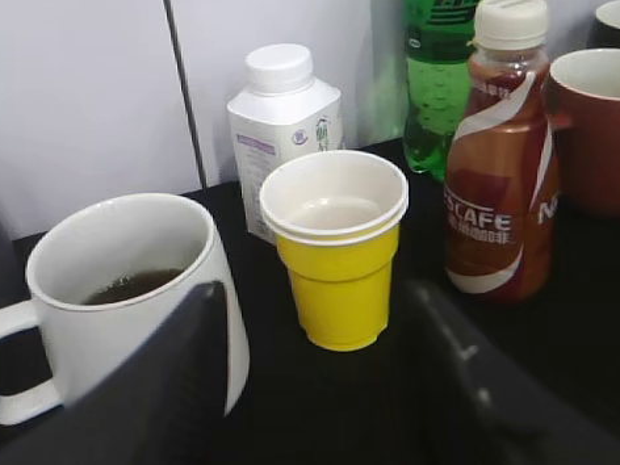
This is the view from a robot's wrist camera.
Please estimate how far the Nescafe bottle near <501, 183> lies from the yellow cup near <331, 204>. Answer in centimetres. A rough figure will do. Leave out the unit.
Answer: 9
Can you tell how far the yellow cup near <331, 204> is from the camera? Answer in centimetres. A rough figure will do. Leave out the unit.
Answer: 34
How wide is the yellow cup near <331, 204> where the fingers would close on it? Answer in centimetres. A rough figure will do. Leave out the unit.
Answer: 5
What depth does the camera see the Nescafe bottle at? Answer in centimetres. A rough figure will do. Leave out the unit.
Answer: 31
